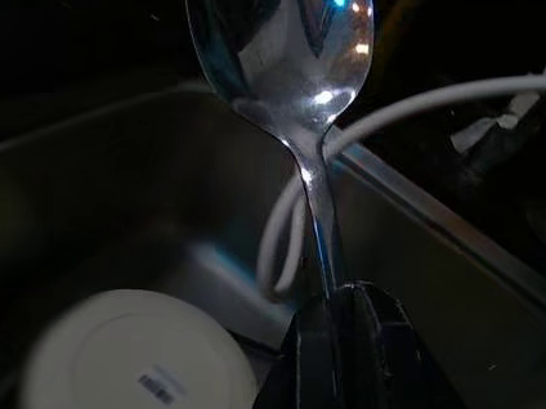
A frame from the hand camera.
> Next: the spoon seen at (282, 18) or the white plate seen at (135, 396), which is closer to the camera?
The nearer one is the spoon.
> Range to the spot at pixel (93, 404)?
It's about 414 millimeters away.
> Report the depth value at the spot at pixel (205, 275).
About 581 millimeters.
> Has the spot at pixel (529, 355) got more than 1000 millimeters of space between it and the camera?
no
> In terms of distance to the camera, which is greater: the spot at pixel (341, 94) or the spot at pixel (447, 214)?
The spot at pixel (447, 214) is further away.
